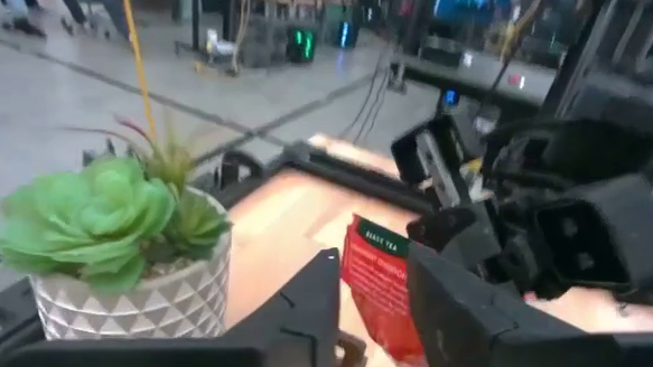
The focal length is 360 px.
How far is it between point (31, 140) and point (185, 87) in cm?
141.5

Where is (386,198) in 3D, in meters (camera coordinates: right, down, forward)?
(0.099, 0.025, 0.590)

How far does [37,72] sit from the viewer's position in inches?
122.80

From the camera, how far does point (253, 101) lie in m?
3.392

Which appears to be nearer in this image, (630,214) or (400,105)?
(630,214)

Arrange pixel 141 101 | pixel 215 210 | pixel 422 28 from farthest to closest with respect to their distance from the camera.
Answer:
pixel 141 101 → pixel 422 28 → pixel 215 210

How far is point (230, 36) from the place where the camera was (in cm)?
408.3

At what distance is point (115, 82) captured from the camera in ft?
10.604

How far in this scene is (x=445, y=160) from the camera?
8.58 inches

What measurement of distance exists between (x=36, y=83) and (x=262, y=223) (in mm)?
3371

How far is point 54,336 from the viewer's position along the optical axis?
0.236 meters

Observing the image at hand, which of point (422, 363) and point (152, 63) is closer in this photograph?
point (422, 363)

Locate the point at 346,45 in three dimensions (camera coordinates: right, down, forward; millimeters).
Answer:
(299, -2011, 5313)

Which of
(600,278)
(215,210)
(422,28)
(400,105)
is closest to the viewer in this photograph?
(600,278)

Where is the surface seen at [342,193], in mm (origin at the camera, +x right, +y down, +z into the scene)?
(26, 16, 595)

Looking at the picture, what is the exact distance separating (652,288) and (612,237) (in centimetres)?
3.1

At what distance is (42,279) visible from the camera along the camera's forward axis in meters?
0.211

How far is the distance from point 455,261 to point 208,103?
10.602 ft

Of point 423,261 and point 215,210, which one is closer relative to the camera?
point 423,261

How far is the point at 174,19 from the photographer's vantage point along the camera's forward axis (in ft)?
17.153

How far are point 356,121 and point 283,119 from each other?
0.684m

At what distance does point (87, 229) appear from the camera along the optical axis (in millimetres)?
212

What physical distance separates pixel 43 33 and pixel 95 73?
1385 millimetres
